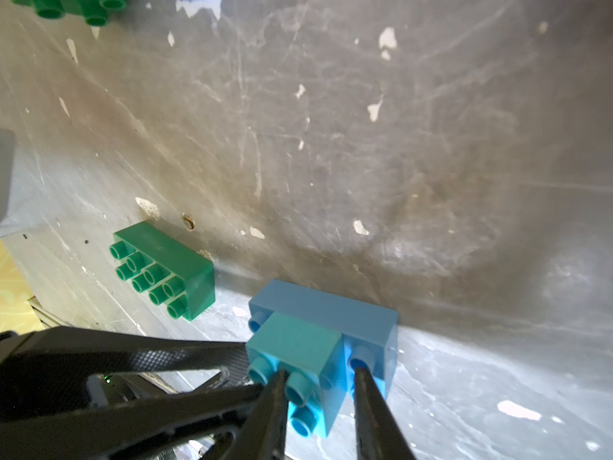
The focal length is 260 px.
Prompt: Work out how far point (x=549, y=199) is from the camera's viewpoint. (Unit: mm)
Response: 61mm

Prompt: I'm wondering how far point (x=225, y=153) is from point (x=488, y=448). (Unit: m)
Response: 0.147m

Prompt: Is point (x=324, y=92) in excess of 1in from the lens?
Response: Yes

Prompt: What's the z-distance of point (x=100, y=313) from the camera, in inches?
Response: 11.3in

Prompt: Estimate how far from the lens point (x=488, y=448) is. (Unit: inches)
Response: 3.9in

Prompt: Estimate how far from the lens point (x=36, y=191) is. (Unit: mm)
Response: 218mm

